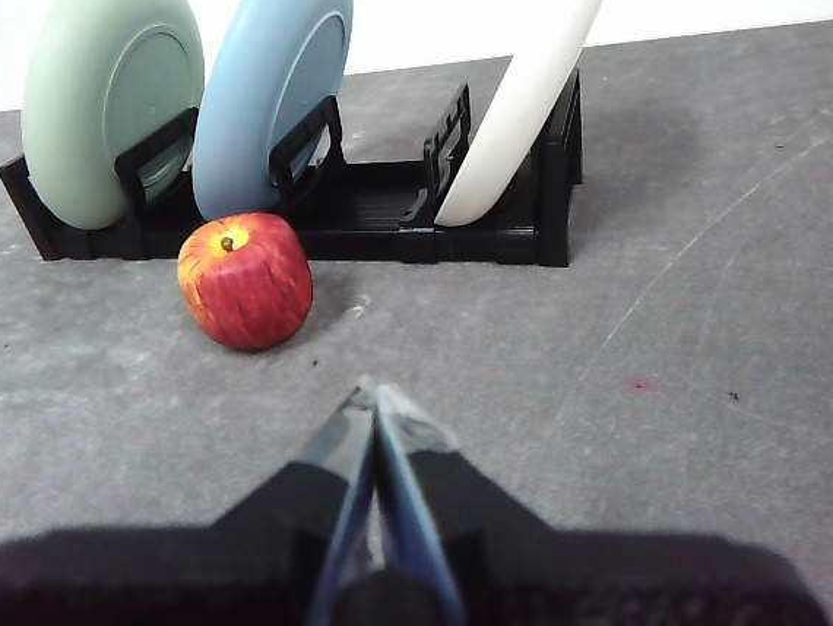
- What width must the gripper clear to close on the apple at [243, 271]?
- ~0.065 m
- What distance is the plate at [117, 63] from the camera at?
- ~0.414 m
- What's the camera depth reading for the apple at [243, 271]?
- ~0.332 m
